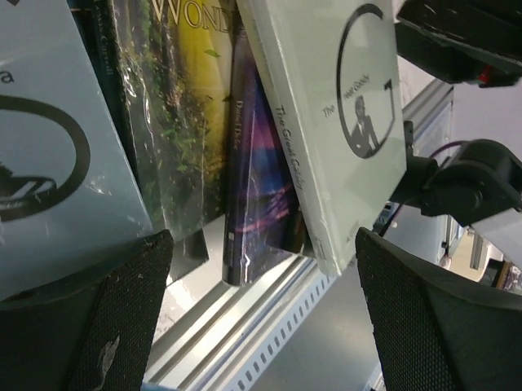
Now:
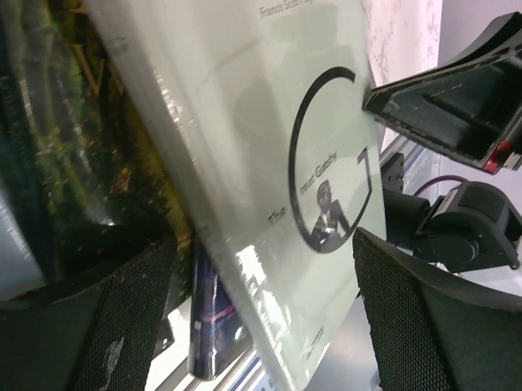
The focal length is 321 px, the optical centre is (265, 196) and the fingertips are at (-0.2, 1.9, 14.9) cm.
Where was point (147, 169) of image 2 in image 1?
[193, 91]
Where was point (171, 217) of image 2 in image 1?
[210, 138]
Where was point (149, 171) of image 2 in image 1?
[194, 93]
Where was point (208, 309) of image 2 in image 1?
[240, 221]
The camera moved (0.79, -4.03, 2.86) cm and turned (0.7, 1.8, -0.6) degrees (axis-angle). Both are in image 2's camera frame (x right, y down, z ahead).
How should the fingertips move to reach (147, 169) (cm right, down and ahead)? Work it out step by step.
Match in image 1: (193, 91)
Lens distortion: small
With the camera's turn undone = (193, 91) rotated by (-0.7, -1.8, 0.6) degrees = (184, 94)
Parallax in y = 94 - 169 = -75 px
Pixels from centre = 94 - 196 = -102 px
Depth = (focal length * move down - pixels from centre * move ahead) / parallax = (321 * (-4.03) - (-102) * 2.86) / (-75) = (-1293.63 - (-291.72)) / (-75) = -1001.91 / (-75) = 13.4 cm
Right of the camera = (x - centre x) * depth / focal length = (147 - 265) * 13.4 / 321 = -4.9 cm
Down from the camera = (y - centre y) * depth / focal length = (169 - 196) * 13.4 / 321 = -1.1 cm
Offset = (right, down, depth) - fingertips = (-4.9, -1.1, 13.4) - (-0.2, 1.9, 14.9) = (-4.7, -3.0, -1.5) cm
Between the fingers? no
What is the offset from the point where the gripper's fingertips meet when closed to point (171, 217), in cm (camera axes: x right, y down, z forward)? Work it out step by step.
Match in image 1: (210, 138)
Lens distortion: small
With the camera's turn undone = (210, 138) rotated by (-0.7, -1.8, 0.6) degrees = (200, 141)
Parallax in y = 141 - 217 = -76 px
Pixels from centre = 141 - 196 = -55 px
Depth = (focal length * move down - pixels from centre * move ahead) / parallax = (321 * (-4.03) - (-55) * 2.86) / (-76) = (-1293.63 - (-157.3)) / (-76) = -1136.33 / (-76) = 15.0 cm
Right of the camera = (x - centre x) * depth / focal length = (171 - 265) * 15.0 / 321 = -4.4 cm
Down from the camera = (y - centre y) * depth / focal length = (217 - 196) * 15.0 / 321 = 1.0 cm
Offset = (right, down, depth) - fingertips = (-4.4, 1.0, 15.0) - (-0.2, 1.9, 14.9) = (-4.2, -0.9, 0.1) cm
Between the fingers? maybe
